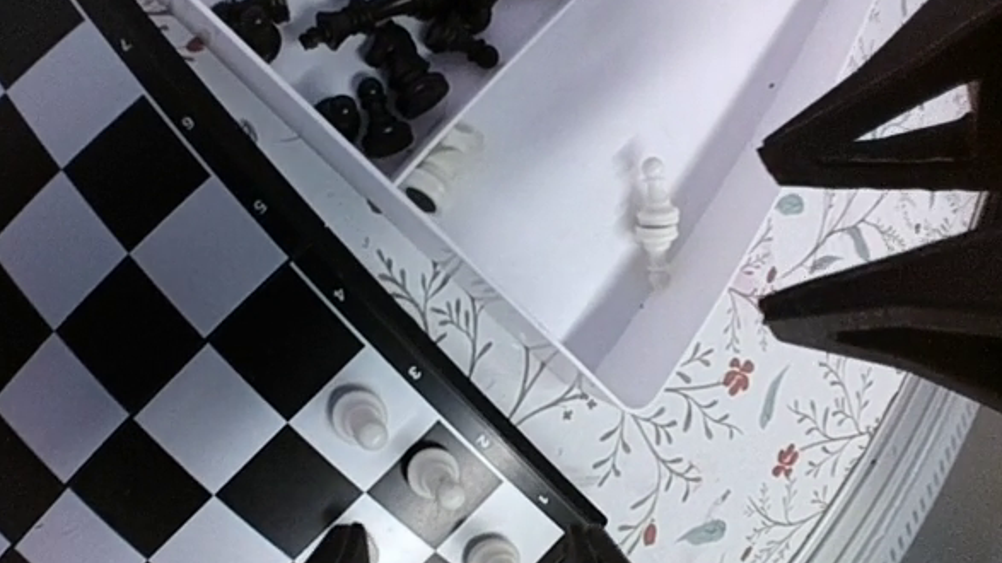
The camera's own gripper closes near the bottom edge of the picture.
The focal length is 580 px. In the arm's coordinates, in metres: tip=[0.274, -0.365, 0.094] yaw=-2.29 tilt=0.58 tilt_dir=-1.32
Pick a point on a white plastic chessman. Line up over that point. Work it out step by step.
White plastic chessman: at (492, 562)
Going straight down, the gripper lands at: (383, 440)
Gap right in the image ≈ 0.030 m
Gap up in the image ≈ -0.042 m
Image right, in the arm's axes = (cos(yaw), sin(yaw)) = (cos(-2.29), sin(-2.29)) = (-0.659, -0.752)
Image up, in the arm's axes = (-sin(yaw), cos(yaw)) = (0.752, -0.659)
Move = gap right × image right + gap up × image up = 0.030 × (-0.659, -0.752) + (-0.042) × (0.752, -0.659) = (-0.051, 0.005) m
Target = tip + move = (0.274, -0.365) + (-0.051, 0.005) = (0.223, -0.360) m
Distance to move = √((-0.051)² + 0.005²) = 0.051 m
Lined up to begin with (within 0.02 m)? 0.051 ≥ 0.02, so no
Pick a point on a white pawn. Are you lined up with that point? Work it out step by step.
White pawn: at (359, 413)
Going straight down, the gripper lands at: (383, 440)
Gap right in the image ≈ -0.007 m
Gap up in the image ≈ 0.008 m
Image right, in the arm's axes = (cos(yaw), sin(yaw)) = (cos(-2.29), sin(-2.29)) = (-0.659, -0.752)
Image up, in the arm's axes = (-sin(yaw), cos(yaw)) = (0.752, -0.659)
Move = gap right × image right + gap up × image up = -0.007 × (-0.659, -0.752) + 0.008 × (0.752, -0.659) = (0.011, 0.000) m
Target = tip + move = (0.274, -0.365) + (0.011, 0.000) = (0.285, -0.365) m
Distance to move = √(0.011² + 0.000²) = 0.011 m
Lined up (within 0.02 m)? 0.011 < 0.02, so yes
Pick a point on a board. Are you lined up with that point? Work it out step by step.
Board: at (151, 323)
Going straight down, the gripper lands at: (383, 440)
Gap right in the image ≈ -0.065 m
Gap up in the image ≈ 0.035 m
Image right, in the arm's axes = (cos(yaw), sin(yaw)) = (cos(-2.29), sin(-2.29)) = (-0.659, -0.752)
Image up, in the arm's axes = (-sin(yaw), cos(yaw)) = (0.752, -0.659)
Move = gap right × image right + gap up × image up = -0.065 × (-0.659, -0.752) + 0.035 × (0.752, -0.659) = (0.069, 0.026) m
Target = tip + move = (0.274, -0.365) + (0.069, 0.026) = (0.343, -0.339) m
Distance to move = √(0.069² + 0.026²) = 0.074 m
Lined up (within 0.02 m)? 0.074 ≥ 0.02, so no
